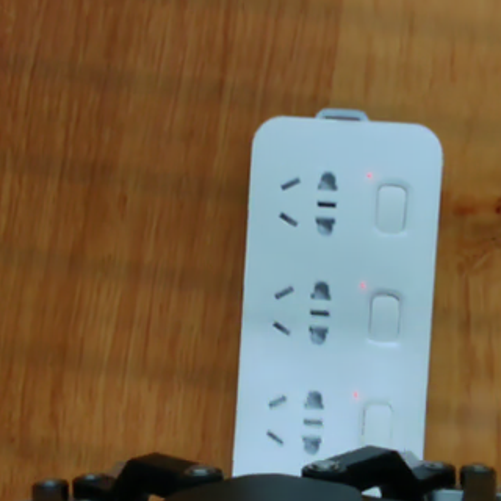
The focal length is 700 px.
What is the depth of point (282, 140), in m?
0.272
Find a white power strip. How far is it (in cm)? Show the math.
Pixel: (346, 169)
Edges: (245, 289), (431, 301)
Span in the image = sqrt((431 - 245)^2 + (301 - 289)^2) = 186 px
Real span: about 7.2 cm
Depth = focal length * real span / span in the image = 700 * 7.2 / 186 = 27.1 cm
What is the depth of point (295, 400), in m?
0.274
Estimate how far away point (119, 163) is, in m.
0.301
